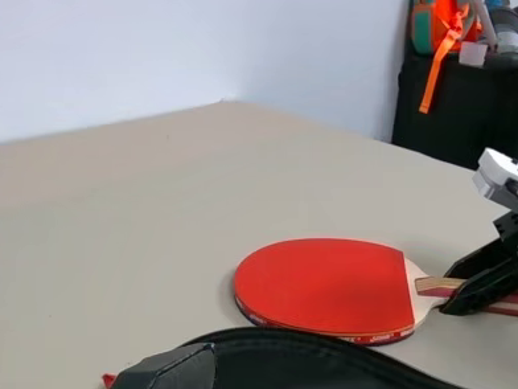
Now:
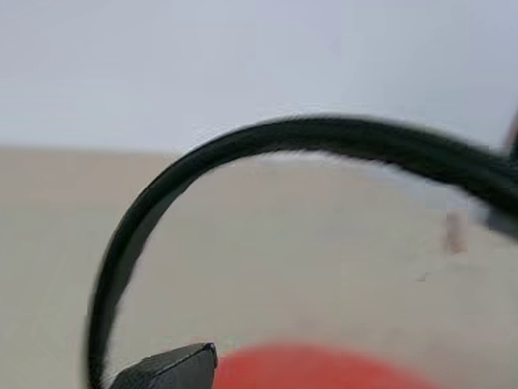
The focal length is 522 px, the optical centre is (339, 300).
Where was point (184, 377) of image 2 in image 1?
on the gripper
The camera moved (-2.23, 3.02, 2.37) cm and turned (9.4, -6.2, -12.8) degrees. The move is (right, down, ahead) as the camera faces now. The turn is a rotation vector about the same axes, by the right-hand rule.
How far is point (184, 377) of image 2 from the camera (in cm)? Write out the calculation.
In image 1: it moves with the camera, so can't triangulate
Depth ~ 8.8 cm
